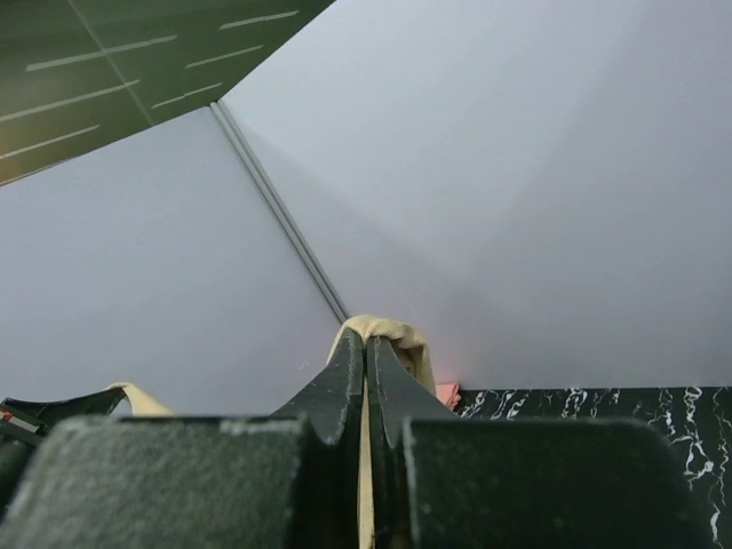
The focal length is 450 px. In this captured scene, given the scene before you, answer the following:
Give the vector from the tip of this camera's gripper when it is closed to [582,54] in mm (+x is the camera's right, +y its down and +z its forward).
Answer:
(313, -350, 501)

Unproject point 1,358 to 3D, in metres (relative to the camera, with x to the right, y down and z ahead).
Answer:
(-0.599, 0.129, 0.720)

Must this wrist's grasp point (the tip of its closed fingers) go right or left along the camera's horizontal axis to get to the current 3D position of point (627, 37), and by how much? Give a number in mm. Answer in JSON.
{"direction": "right", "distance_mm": 358}

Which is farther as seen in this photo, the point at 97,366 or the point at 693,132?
the point at 97,366

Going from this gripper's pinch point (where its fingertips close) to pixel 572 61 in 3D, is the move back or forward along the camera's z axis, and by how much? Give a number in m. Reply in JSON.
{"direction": "forward", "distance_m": 0.513}

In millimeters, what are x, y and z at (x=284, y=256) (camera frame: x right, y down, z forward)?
(-223, -58, 1159)

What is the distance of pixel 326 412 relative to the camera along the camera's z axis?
8.0 cm

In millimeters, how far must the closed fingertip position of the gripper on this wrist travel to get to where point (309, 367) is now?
1043

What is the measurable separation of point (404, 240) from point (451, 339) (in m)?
0.282

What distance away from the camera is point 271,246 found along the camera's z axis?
1137 mm

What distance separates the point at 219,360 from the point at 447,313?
1.749 ft

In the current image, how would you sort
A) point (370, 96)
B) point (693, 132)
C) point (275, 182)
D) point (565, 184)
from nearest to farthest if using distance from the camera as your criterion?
point (693, 132) < point (565, 184) < point (370, 96) < point (275, 182)

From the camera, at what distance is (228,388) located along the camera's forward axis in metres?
0.989

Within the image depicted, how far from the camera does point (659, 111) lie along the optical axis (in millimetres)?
643

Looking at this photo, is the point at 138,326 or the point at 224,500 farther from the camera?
the point at 138,326

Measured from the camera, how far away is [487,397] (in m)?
1.119

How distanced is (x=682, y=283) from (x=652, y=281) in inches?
1.72

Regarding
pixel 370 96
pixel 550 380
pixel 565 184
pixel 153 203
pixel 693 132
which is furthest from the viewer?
pixel 550 380

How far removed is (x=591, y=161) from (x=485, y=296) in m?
0.364

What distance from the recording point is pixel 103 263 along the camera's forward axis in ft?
2.793

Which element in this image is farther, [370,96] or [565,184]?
[370,96]

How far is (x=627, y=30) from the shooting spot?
0.610 m

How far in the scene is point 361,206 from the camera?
3.350 feet

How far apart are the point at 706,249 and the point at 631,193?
0.483 ft

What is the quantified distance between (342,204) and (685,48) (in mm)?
679

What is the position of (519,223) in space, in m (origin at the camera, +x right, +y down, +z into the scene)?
(0.283, -0.106, 0.849)

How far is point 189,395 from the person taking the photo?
92.4 cm
